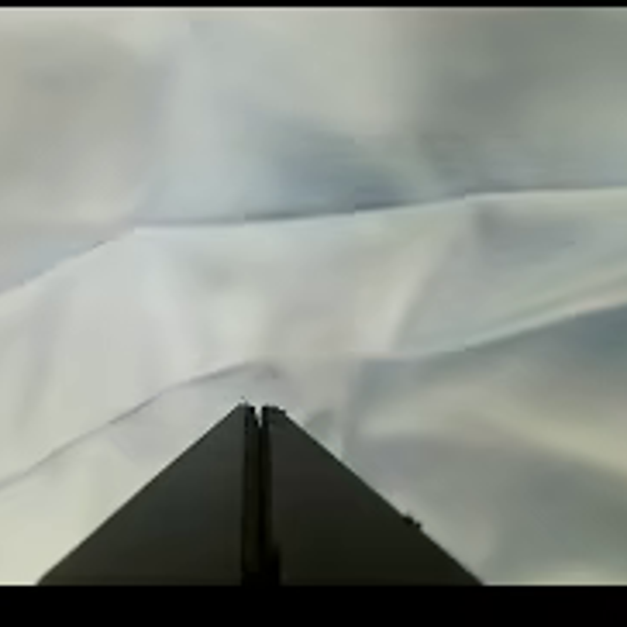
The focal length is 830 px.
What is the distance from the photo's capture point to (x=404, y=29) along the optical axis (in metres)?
0.243

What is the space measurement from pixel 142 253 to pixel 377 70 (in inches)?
3.53

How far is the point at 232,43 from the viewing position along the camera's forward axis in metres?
0.201

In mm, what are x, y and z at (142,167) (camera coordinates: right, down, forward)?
(-41, -35, 197)

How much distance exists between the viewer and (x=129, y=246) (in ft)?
0.665

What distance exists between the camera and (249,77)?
8.21 inches

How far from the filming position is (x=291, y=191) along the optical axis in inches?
9.26

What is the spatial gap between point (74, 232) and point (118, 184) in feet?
0.051

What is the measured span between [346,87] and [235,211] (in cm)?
4.9

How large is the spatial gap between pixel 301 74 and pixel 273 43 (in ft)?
0.045

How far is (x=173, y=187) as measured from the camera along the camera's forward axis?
0.675 ft

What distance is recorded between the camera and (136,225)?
0.202m

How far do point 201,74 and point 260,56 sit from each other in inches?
0.74

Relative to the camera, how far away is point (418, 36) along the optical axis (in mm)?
246

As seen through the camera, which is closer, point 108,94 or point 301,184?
point 108,94

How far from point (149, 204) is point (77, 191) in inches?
0.80

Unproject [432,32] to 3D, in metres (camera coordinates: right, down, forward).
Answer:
(0.035, -0.083, 0.247)

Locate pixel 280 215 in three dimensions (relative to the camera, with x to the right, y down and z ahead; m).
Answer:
(-0.009, -0.028, 0.237)

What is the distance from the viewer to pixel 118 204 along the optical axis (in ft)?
0.643
